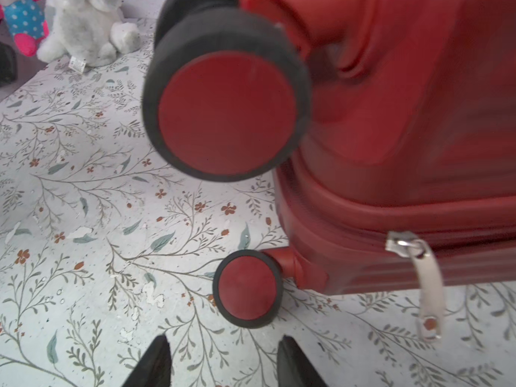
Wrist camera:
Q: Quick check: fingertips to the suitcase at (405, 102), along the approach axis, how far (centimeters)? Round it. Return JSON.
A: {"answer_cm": 2}
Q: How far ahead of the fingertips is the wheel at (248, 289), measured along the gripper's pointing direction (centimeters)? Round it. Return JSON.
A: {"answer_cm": 9}
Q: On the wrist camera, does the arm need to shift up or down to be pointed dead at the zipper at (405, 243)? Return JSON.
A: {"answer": "up"}
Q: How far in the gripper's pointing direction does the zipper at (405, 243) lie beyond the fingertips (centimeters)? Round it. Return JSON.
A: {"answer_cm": 3}
